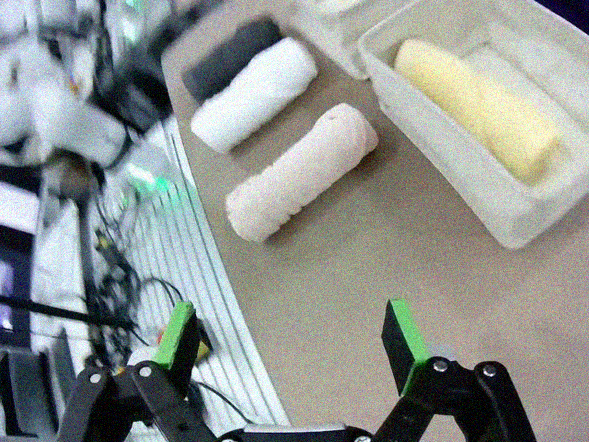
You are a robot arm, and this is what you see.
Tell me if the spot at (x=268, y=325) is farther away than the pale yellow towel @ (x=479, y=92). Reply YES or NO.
YES.
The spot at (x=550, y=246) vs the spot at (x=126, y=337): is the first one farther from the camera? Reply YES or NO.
NO.
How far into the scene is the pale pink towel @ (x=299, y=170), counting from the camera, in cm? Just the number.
39.1
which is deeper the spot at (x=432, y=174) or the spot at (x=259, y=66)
spot at (x=259, y=66)
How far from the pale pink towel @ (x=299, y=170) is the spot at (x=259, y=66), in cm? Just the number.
20.6
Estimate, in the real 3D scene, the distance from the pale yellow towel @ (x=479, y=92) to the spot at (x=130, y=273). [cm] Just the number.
84.2
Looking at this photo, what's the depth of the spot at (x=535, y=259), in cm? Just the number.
29.3
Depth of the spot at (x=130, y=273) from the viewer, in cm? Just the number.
79.2
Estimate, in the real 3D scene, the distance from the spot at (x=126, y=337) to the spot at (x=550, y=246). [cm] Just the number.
86.4
